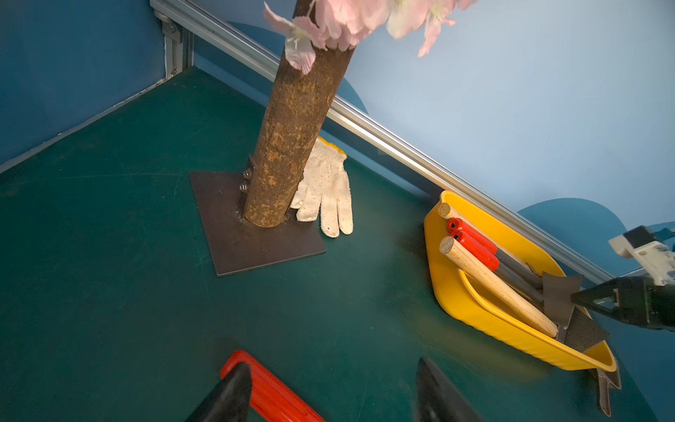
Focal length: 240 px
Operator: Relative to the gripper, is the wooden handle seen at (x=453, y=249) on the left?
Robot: no
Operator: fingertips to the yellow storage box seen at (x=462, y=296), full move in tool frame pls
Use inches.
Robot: It's 6.9 in to the right, 5.1 in down and 7.2 in forward in the gripper's frame.
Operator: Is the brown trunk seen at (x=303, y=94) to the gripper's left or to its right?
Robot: Left, no doubt.
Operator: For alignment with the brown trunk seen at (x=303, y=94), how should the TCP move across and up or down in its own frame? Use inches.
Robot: Aligning the claw with the brown trunk seen at (x=303, y=94) in the gripper's own frame takes 0.9 in to the left and 3.6 in up.
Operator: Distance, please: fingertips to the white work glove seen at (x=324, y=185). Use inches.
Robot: 12.6 in from the fingertips.
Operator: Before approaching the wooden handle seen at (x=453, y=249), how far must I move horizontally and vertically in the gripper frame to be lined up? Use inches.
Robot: In gripper coordinates, pointing the fingers straight at the wooden handle seen at (x=453, y=249) calls for a shift of 5.7 in to the right and 2.4 in down.
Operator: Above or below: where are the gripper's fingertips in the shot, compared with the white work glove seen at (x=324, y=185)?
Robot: In the shot, the gripper's fingertips are below the white work glove seen at (x=324, y=185).
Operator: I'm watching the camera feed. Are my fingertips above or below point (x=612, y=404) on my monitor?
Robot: The fingertips appear above point (x=612, y=404) in the photo.
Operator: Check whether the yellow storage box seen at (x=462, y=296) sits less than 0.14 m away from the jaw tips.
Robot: no
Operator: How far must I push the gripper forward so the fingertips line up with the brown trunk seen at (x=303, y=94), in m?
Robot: It's 0.150 m.
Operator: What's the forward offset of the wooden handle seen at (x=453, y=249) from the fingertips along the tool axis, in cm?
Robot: That'd be 18.1 cm.
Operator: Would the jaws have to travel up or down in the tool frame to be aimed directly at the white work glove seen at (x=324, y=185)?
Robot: In the tool frame, pointing straight at the white work glove seen at (x=324, y=185) requires the gripper to move down.
